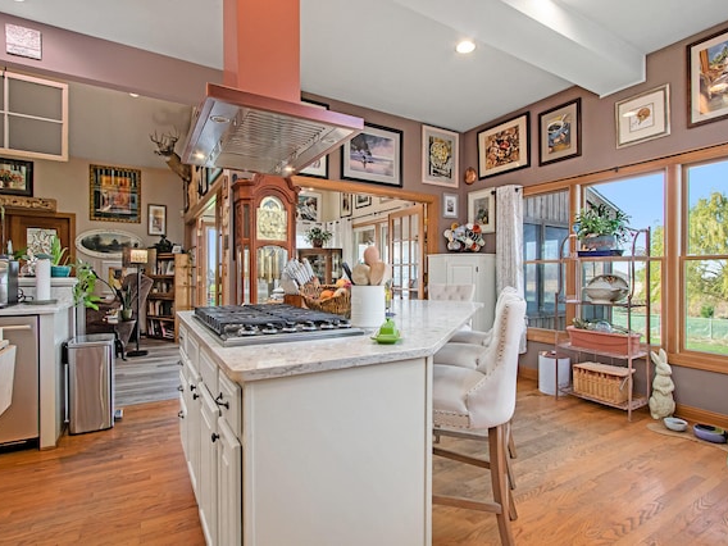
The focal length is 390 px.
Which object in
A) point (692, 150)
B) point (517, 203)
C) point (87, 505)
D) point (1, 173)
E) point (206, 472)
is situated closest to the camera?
point (206, 472)

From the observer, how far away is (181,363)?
2.14 metres

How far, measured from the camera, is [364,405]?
1.19 metres

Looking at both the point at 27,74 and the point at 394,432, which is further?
the point at 27,74

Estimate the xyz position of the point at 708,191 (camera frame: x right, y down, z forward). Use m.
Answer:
(2.74, -0.65, 3.05)

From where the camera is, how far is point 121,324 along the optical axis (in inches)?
205

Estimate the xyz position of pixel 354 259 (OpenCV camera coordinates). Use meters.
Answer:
(-0.17, -0.25, 7.36)

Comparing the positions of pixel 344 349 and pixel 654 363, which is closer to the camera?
pixel 344 349

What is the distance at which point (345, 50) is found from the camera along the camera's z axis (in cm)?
322

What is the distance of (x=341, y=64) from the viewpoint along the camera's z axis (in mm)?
3433

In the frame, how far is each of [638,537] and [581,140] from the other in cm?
335

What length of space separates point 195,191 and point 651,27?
595cm

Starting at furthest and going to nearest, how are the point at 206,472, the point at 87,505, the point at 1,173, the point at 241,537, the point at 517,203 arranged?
the point at 1,173 → the point at 517,203 → the point at 87,505 → the point at 206,472 → the point at 241,537

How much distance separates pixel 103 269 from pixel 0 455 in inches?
203

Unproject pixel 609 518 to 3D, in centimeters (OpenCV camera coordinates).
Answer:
(115, 115, 181)

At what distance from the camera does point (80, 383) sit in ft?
9.27

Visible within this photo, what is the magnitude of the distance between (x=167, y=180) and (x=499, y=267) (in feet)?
20.5

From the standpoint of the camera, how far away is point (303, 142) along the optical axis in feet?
6.74

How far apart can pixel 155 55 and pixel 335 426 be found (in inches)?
138

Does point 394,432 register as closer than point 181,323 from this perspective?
Yes

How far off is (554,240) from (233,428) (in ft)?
13.4

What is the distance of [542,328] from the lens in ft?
14.3

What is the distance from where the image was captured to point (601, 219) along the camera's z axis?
335 cm
